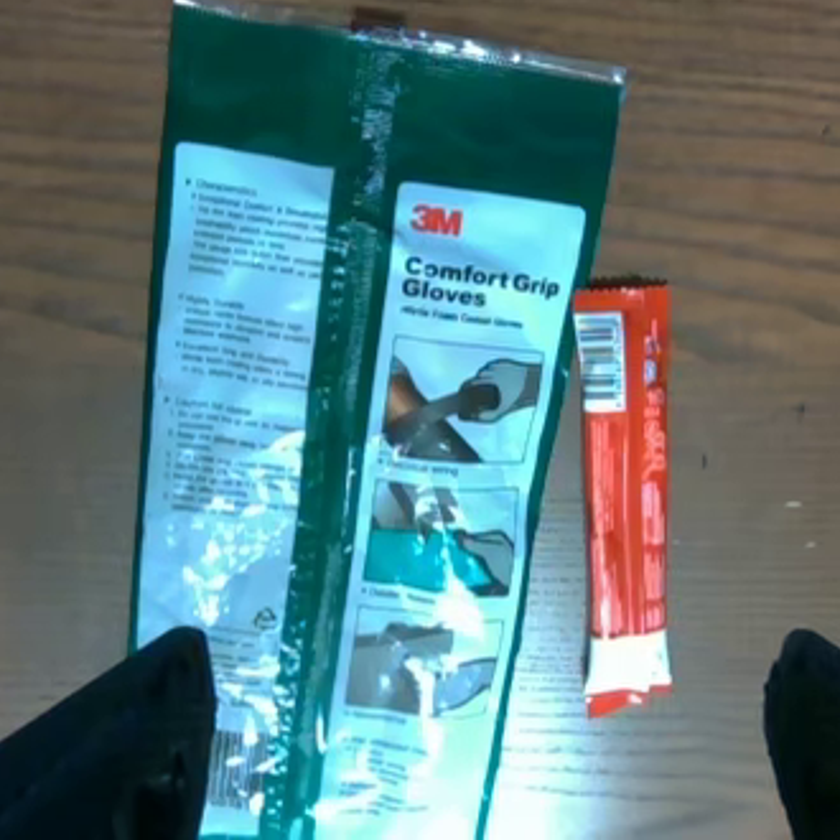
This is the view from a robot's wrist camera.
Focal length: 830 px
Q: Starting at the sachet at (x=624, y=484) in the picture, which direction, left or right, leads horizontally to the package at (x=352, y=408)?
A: left
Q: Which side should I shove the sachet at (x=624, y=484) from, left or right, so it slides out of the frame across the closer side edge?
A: left
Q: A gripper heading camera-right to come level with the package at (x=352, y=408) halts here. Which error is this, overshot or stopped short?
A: overshot
